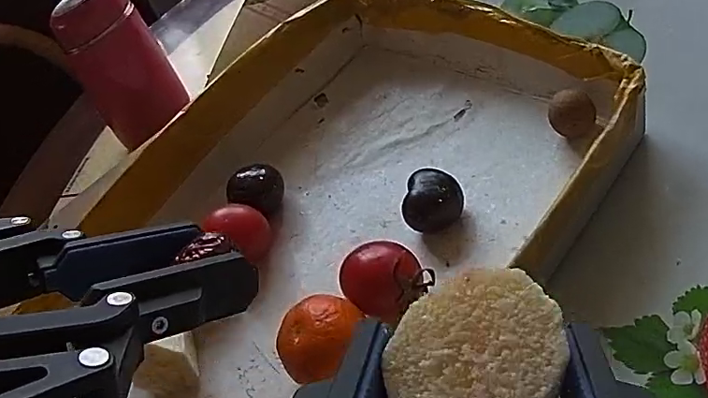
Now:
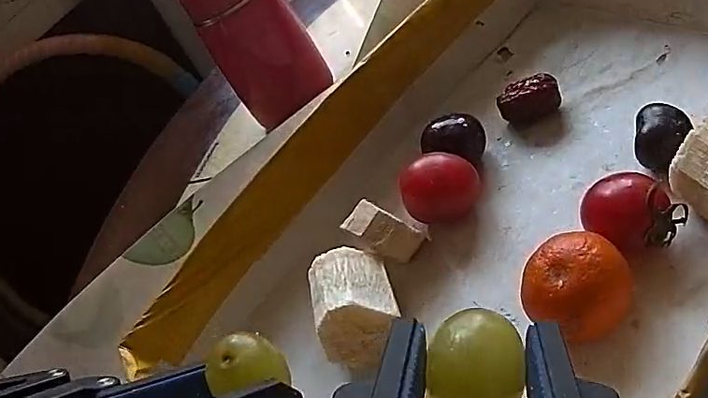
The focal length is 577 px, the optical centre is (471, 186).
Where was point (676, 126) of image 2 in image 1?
[439, 194]
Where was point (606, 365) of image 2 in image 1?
out of view
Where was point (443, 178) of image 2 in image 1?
[235, 229]
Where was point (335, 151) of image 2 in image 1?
[156, 193]
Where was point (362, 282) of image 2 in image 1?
hidden
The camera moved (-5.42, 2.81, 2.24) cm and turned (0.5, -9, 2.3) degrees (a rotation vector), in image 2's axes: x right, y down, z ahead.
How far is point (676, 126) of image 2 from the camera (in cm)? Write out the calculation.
Match in image 1: (439, 194)
Lens distortion: too large to triangulate
Depth by eye ≈ 20.9 cm
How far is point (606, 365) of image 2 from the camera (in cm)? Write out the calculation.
Match in image 1: out of view, so can't triangulate
Depth by eye ≈ 17.8 cm
